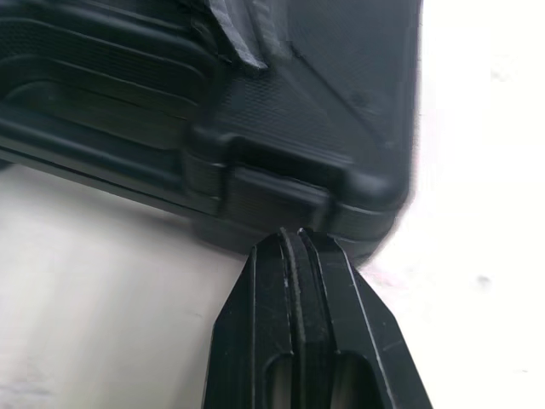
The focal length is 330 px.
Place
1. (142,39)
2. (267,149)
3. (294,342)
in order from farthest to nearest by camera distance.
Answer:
(142,39), (267,149), (294,342)

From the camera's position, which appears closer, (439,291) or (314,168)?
(314,168)

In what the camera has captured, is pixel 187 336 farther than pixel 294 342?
Yes

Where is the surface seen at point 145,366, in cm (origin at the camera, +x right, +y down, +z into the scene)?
(-4.0, 5.1, 10.5)

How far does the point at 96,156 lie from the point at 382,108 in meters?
0.087

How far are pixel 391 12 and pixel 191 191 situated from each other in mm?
108

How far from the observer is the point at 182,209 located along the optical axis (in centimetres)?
10.6

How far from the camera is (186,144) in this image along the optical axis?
0.087 meters

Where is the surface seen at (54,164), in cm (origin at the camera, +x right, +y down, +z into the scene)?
(-7.1, -1.3, 10.9)

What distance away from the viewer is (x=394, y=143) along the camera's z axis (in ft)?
0.295

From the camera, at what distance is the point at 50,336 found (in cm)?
10.7

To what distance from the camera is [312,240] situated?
0.273ft

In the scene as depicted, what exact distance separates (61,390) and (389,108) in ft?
0.419

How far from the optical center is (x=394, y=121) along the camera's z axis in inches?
3.74

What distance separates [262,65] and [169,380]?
10.0 centimetres

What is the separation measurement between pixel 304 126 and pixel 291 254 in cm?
3.4

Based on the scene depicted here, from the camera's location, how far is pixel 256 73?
95 mm

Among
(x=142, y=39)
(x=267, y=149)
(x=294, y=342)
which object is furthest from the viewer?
(x=142, y=39)

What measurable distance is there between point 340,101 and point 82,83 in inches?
3.94

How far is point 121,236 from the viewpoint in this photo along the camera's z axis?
12.9 cm

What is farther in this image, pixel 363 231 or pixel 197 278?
pixel 197 278

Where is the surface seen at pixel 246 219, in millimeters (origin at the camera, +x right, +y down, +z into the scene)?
(-8, 4, 98)

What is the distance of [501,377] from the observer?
11.3 cm
